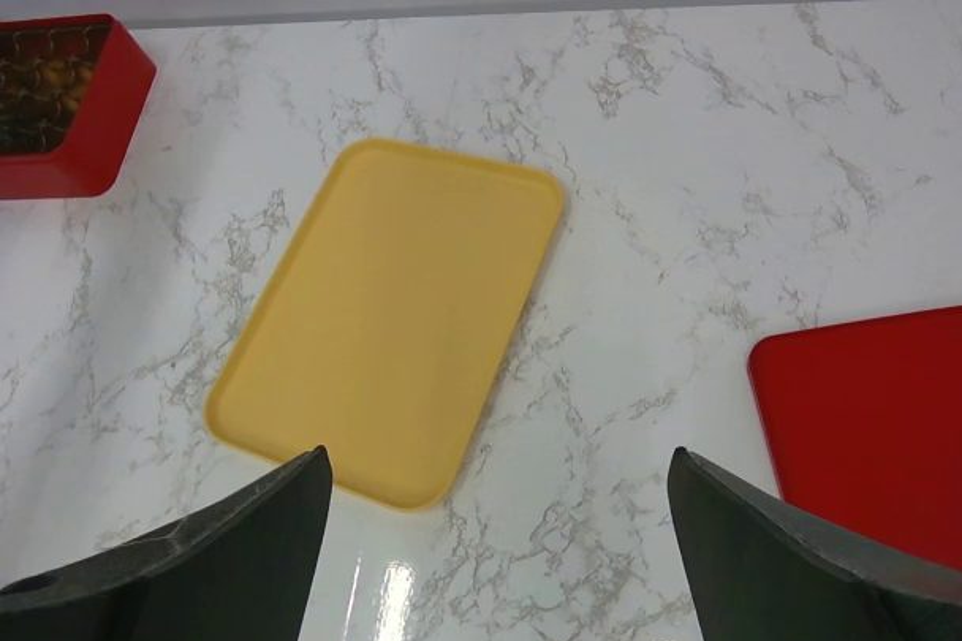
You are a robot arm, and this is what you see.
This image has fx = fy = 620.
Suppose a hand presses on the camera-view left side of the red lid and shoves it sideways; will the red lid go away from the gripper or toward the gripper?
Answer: away from the gripper
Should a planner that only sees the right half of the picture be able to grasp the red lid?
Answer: yes
